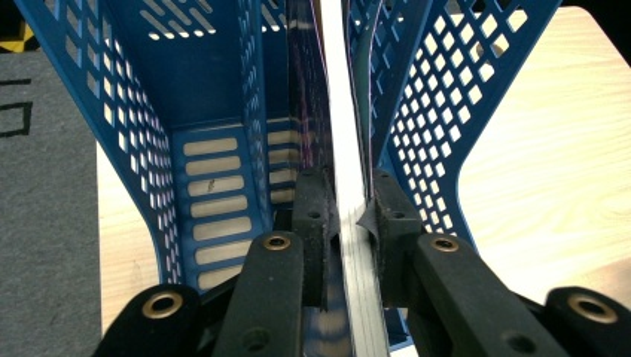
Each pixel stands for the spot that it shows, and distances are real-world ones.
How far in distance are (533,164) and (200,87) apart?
16.69 inches

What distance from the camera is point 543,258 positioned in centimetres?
37.8

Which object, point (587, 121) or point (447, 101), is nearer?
point (447, 101)

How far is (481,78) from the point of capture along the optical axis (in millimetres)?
239

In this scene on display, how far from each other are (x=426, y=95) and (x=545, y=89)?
0.990ft

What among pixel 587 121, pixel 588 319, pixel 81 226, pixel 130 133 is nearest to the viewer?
pixel 588 319

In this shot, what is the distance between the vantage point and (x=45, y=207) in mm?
927

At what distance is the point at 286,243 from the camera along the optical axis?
7.2cm

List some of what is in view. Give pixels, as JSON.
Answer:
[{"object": "magazine", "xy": [338, 112]}]

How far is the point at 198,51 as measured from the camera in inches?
10.57

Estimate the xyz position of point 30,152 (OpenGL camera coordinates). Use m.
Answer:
(-0.873, 0.081, -0.981)

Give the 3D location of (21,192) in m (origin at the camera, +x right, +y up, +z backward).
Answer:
(-0.856, -0.040, -0.933)

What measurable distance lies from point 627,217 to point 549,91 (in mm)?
202

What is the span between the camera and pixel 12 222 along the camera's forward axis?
90.1cm

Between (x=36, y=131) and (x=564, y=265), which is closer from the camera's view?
(x=564, y=265)

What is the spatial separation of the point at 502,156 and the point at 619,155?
0.190 meters

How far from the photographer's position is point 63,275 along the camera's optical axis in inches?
34.16

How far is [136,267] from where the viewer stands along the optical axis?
312mm
